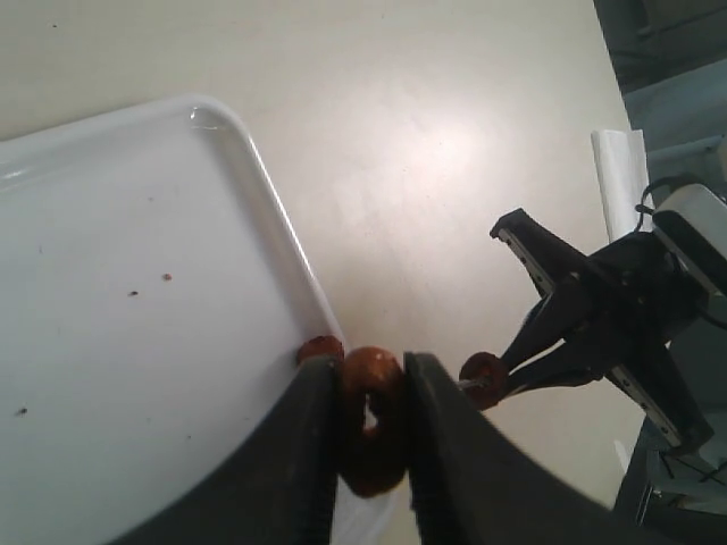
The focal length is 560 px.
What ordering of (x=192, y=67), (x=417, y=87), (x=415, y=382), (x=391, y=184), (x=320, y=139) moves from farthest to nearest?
(x=417, y=87), (x=391, y=184), (x=320, y=139), (x=192, y=67), (x=415, y=382)

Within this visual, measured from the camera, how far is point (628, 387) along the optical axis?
25.1cm

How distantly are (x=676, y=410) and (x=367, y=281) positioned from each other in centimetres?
18.9

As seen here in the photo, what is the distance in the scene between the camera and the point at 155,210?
26.1 centimetres

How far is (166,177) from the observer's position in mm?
268

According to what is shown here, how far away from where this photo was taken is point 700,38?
319.1 centimetres

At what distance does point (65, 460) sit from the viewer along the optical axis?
21.8cm

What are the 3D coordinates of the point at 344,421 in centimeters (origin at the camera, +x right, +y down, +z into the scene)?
(-0.3, 3.4, 10.8)

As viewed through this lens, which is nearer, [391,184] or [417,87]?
[391,184]

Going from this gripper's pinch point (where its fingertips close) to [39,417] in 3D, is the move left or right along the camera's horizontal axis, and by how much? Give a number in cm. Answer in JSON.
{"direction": "left", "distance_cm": 12.4}

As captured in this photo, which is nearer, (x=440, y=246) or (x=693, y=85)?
(x=440, y=246)

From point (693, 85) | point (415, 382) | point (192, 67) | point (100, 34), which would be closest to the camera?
point (415, 382)

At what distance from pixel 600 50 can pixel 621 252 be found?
662 mm

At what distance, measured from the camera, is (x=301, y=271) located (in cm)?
31.5

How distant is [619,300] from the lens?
24.4 cm

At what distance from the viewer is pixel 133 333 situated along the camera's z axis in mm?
245

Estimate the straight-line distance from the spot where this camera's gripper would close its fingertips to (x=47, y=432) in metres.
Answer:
0.159

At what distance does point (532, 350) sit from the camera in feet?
0.835

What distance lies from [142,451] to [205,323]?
6.1 centimetres

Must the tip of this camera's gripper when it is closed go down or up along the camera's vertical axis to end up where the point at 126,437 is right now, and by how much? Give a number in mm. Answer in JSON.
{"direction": "down", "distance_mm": 48}

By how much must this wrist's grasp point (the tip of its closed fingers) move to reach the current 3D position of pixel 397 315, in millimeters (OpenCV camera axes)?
(22, 15, 263)

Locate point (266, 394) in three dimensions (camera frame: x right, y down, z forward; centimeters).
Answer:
(-5.0, 7.7, 29.1)

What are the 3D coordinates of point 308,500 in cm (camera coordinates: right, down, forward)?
(-0.7, 3.5, 7.8)

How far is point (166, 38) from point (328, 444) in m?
0.246

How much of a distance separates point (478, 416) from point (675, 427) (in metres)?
0.186

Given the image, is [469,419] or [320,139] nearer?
[469,419]

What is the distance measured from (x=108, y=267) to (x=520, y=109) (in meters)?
0.460
